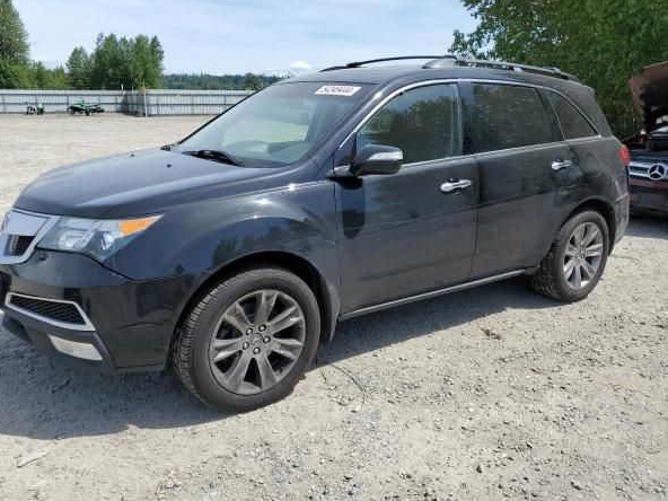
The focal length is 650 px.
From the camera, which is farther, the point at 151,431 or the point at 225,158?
the point at 225,158

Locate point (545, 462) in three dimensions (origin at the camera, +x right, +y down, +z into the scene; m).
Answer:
(1.00, 1.00, 3.08)

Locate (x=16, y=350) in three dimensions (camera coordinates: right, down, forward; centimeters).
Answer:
(-204, 64, 414)

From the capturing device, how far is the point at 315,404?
3.60 meters

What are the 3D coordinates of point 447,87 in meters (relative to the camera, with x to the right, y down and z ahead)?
(0.75, -1.08, 4.32)

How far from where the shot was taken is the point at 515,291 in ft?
18.4

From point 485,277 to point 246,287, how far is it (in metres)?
1.99

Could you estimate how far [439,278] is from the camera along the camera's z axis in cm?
428

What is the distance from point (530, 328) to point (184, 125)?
3427 cm

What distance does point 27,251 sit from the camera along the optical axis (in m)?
3.28

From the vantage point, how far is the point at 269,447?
3.17 metres

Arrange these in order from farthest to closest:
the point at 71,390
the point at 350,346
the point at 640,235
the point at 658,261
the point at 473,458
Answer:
the point at 640,235, the point at 658,261, the point at 350,346, the point at 71,390, the point at 473,458

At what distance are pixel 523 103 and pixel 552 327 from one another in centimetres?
166

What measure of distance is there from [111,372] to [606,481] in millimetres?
2372

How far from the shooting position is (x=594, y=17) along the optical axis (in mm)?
14877

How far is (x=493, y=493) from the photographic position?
2.85 metres

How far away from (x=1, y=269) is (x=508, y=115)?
3.42 meters

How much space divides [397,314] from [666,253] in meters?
3.71

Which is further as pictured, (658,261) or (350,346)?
(658,261)

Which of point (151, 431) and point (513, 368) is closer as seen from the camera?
point (151, 431)

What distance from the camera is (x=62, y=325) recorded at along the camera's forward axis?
10.3 feet

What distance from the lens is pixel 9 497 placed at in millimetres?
2745

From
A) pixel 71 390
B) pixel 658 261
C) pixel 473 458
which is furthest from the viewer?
pixel 658 261
